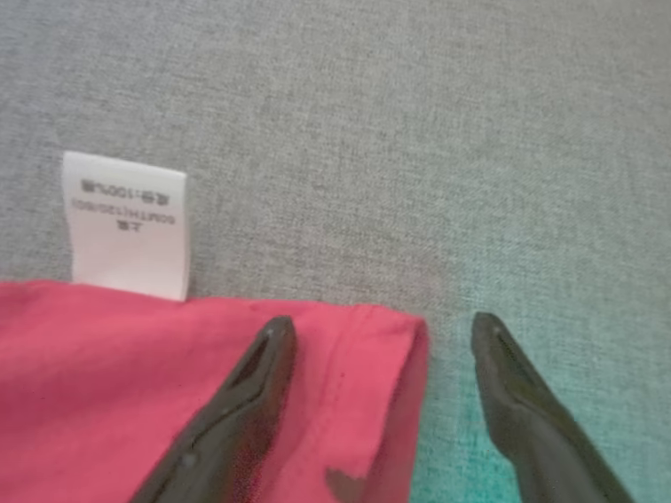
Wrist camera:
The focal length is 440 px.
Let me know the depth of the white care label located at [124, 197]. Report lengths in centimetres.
9.4 centimetres

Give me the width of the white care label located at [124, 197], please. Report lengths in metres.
0.027 metres

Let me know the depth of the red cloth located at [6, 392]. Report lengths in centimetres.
8.8 centimetres

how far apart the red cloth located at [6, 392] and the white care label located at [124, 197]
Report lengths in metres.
0.047 metres

